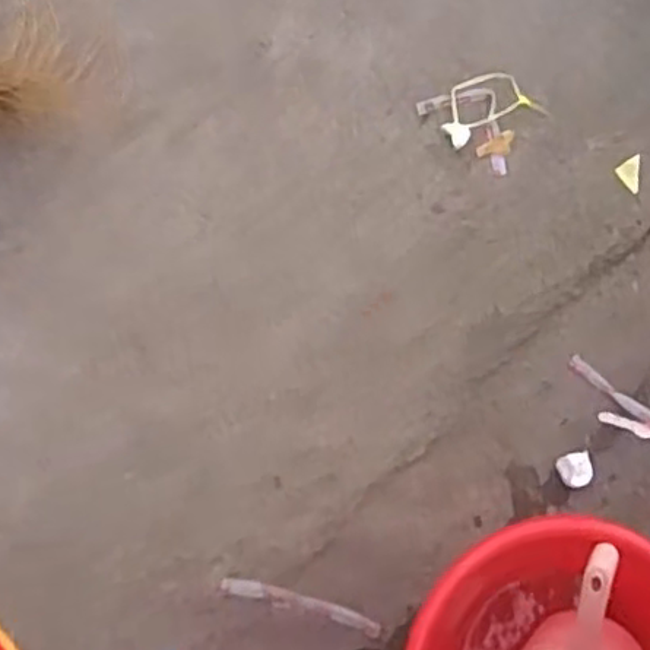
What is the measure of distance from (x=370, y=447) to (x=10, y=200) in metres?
0.545

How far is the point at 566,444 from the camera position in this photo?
111.0 centimetres

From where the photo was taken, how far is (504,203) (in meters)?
1.144

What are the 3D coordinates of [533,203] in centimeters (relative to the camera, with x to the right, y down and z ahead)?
(28.2, -16.2, 114.6)

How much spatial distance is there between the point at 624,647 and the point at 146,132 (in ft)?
2.776

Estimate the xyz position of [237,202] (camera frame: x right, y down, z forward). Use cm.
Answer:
(-11.2, -16.5, 118.0)

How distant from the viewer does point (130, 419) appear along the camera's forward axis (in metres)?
1.164

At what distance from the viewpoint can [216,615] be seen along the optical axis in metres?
1.134

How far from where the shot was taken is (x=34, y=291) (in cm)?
116.3

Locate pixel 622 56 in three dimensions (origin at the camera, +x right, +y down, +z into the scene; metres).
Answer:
(0.422, -0.380, 1.155)

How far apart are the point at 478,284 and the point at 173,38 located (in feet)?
1.824

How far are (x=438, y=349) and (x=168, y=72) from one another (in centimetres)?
53.2

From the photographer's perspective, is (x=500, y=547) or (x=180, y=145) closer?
(x=500, y=547)

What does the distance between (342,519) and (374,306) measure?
263 mm

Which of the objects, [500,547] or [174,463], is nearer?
[500,547]

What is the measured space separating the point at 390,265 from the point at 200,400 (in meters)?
0.288

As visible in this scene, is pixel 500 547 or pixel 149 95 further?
pixel 149 95

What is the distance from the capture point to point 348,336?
1.152m

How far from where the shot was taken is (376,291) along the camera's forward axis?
45.36 inches

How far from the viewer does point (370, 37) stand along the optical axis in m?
1.220

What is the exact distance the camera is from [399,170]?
3.806 feet
